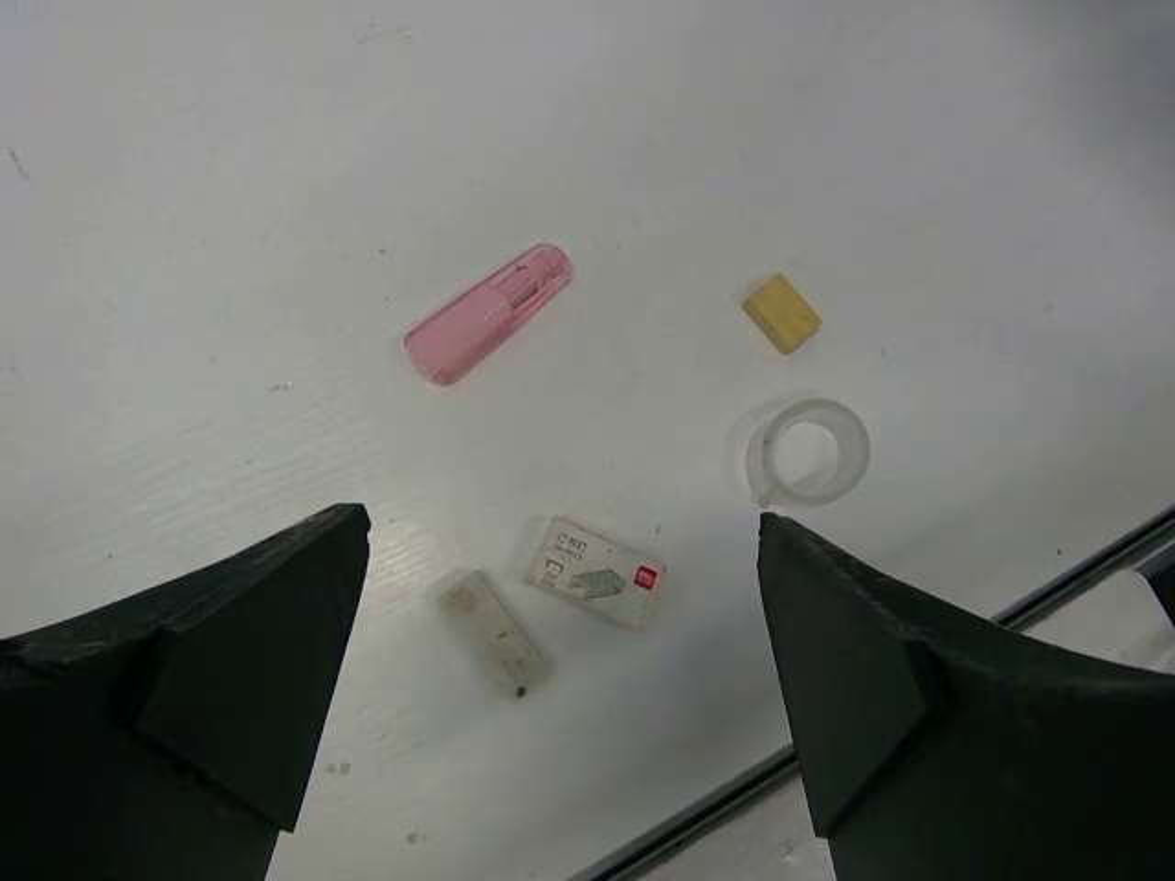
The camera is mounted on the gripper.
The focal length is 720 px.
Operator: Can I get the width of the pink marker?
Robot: I'd estimate 3 centimetres.
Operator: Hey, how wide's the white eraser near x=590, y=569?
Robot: I'd say 3 centimetres.
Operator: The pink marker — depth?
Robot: It's roughly 32 centimetres from the lens.
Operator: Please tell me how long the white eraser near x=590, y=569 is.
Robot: Maybe 5 centimetres.
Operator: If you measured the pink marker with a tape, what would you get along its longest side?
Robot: That's around 8 centimetres.
